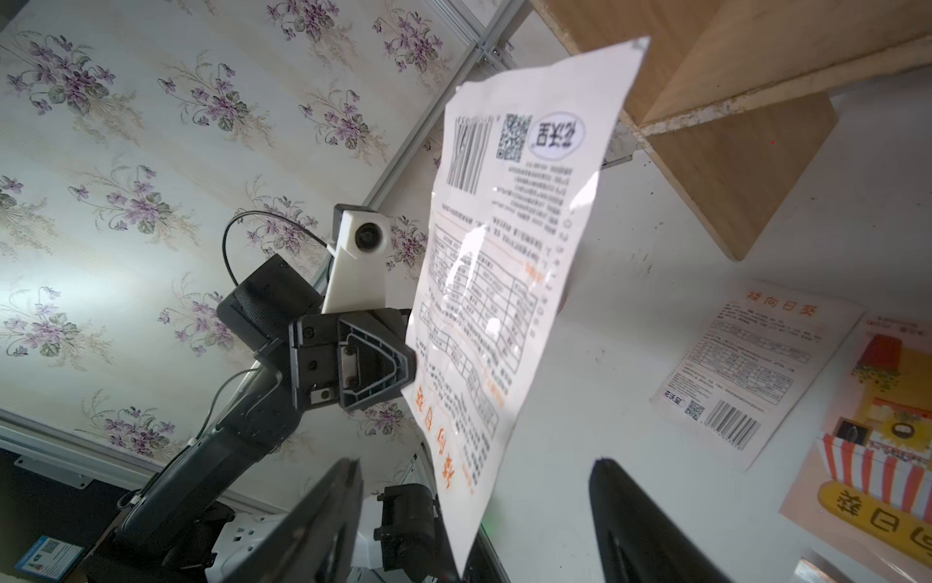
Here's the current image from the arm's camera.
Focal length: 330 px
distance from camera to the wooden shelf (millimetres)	233
